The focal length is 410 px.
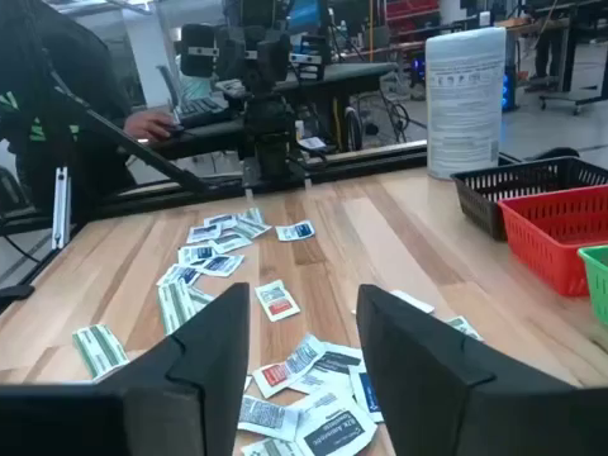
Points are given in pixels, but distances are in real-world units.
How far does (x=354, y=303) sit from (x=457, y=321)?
94 mm

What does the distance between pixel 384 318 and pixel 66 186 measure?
0.719 metres

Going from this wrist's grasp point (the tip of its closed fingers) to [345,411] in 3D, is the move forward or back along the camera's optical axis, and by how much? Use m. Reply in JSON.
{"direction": "forward", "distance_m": 0.178}

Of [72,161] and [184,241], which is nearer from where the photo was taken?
[184,241]

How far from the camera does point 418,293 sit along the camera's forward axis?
1.349 ft

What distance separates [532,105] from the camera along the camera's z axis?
442.1cm

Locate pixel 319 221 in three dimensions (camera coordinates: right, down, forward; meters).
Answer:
(0.022, -0.010, 0.601)

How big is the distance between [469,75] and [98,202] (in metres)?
0.663

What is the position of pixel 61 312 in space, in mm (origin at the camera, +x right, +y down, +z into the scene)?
(-280, 97, 450)

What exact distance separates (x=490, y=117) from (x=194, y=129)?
0.752 m

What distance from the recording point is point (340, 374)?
320mm

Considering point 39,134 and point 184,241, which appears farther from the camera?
point 39,134

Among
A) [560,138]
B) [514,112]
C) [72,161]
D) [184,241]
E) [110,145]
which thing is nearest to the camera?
[184,241]

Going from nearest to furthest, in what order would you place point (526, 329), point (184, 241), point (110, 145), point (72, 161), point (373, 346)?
point (373, 346)
point (526, 329)
point (184, 241)
point (72, 161)
point (110, 145)

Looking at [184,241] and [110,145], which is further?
[110,145]

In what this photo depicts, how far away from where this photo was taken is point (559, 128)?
3.593 meters

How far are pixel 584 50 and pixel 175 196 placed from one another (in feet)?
17.837

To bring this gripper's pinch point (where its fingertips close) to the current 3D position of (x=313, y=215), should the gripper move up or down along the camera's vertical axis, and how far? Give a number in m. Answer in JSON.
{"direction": "up", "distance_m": 0.037}

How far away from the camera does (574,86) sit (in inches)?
173.37

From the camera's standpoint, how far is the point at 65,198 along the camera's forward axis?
2.156 ft

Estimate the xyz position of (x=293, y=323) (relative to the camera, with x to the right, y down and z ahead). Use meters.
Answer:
(-0.011, 0.090, 0.388)

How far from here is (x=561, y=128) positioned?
3.581 metres

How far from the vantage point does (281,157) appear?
73.3 centimetres

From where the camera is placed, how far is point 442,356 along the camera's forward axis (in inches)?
2.73

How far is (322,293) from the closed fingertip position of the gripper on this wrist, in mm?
324

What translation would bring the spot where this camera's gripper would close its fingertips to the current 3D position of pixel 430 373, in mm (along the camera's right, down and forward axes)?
(20, 5, -39)

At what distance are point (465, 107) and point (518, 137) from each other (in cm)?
328.0
